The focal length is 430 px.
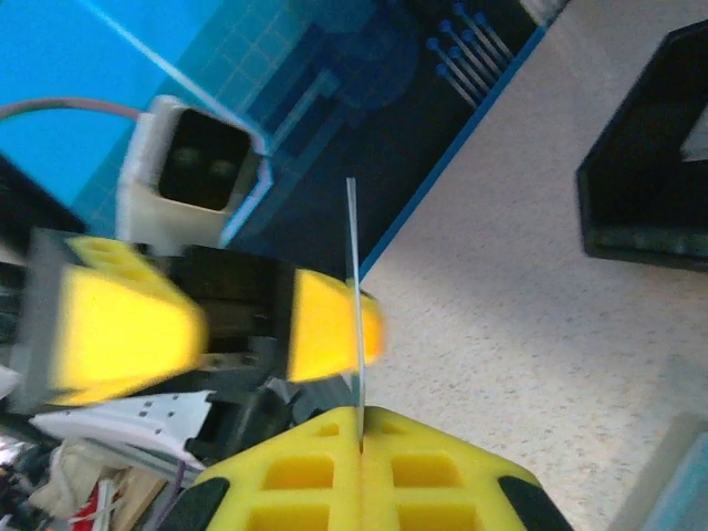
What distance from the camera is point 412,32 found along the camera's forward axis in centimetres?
70.7

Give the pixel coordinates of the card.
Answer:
[357,288]

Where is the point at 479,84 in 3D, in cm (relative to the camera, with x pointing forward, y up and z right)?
(76.8, 33.1, 22.1)

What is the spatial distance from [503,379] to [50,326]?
334mm

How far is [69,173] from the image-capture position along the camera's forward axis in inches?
23.34

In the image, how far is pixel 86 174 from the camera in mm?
600

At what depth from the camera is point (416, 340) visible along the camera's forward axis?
1.629 feet

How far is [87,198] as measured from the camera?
606 millimetres

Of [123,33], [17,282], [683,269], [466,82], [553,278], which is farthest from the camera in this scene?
[466,82]

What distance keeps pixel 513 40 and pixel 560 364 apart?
664 mm

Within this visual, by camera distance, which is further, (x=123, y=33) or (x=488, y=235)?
(x=123, y=33)

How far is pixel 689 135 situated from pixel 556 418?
0.25 meters

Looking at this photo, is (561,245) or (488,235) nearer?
(561,245)

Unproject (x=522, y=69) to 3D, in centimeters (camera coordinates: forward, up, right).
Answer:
(70.0, 32.7, 27.2)

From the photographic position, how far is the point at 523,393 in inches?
13.58

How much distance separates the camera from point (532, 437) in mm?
317

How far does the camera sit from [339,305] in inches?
8.07

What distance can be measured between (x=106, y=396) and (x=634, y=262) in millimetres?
328
